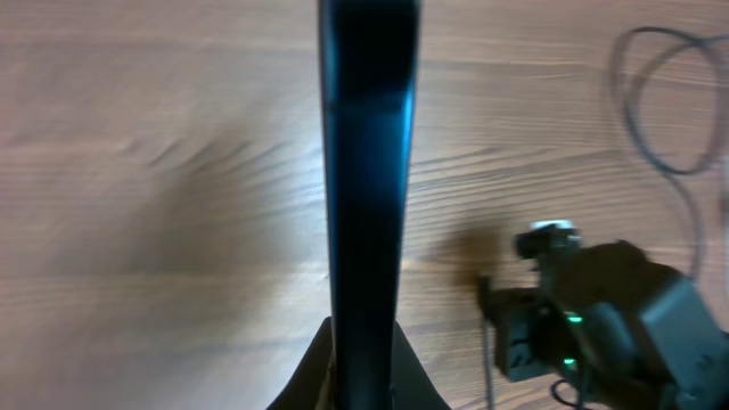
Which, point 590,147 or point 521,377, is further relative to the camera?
point 590,147

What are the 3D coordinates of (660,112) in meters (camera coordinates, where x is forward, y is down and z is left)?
(0.470, -0.121, -0.378)

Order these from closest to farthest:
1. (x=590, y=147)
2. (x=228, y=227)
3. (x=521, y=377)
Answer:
1. (x=521, y=377)
2. (x=228, y=227)
3. (x=590, y=147)

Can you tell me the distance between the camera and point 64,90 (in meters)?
0.316

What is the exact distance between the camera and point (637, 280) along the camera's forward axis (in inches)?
7.96

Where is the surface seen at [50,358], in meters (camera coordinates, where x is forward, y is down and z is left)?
(0.319, 0.132, 0.274)

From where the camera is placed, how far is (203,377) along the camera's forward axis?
1.146 feet

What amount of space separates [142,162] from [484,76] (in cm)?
35.8

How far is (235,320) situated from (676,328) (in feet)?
1.094

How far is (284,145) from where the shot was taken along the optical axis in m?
0.362

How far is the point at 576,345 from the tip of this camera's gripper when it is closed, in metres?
0.242

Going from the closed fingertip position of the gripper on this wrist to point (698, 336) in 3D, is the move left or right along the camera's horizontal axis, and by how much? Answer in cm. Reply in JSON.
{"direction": "right", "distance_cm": 17.7}

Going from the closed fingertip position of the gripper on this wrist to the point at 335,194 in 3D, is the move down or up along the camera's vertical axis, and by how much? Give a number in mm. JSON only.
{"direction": "up", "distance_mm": 35}

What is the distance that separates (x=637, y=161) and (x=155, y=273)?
56.3cm

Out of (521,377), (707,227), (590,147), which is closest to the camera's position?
(521,377)

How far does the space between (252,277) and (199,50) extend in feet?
0.716

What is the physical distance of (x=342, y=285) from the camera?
2.32 inches

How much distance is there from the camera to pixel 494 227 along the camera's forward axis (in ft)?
1.372

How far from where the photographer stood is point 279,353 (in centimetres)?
36.5

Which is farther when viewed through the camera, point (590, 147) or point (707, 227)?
point (707, 227)

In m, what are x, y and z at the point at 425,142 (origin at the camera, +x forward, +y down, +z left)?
(0.396, -0.067, -0.064)

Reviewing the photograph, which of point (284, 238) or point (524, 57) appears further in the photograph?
point (524, 57)

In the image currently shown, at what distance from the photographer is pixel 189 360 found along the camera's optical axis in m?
0.346

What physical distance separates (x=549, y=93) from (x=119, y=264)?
0.484 meters

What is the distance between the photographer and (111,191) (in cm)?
32.7

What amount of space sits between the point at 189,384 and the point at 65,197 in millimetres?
202

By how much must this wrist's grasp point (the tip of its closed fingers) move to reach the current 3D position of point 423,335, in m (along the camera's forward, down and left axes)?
(0.306, 0.106, -0.063)
